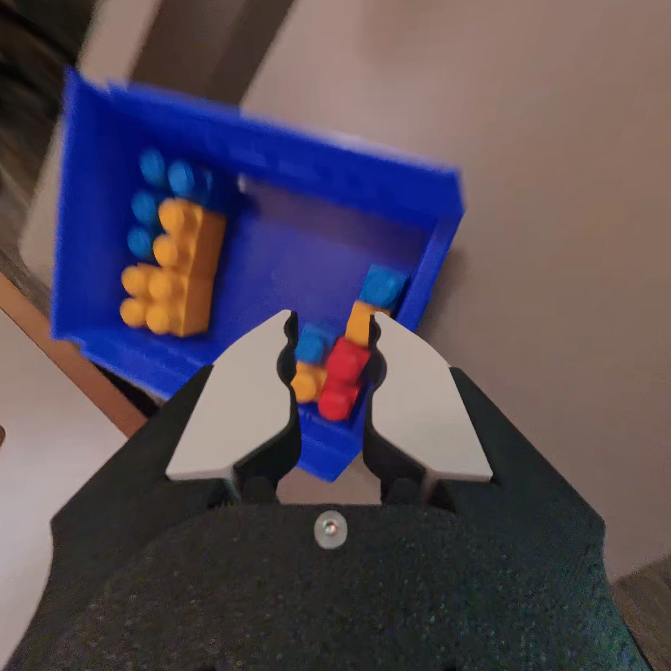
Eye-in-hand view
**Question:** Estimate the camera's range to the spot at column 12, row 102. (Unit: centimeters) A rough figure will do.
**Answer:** 126 cm

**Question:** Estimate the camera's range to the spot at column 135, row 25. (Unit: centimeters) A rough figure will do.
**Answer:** 29 cm

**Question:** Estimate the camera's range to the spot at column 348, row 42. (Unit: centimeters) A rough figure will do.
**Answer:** 24 cm

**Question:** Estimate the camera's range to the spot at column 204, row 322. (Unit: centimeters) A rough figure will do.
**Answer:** 32 cm

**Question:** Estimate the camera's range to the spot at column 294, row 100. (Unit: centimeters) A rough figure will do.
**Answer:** 26 cm

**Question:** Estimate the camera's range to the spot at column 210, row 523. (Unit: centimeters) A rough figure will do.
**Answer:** 5 cm

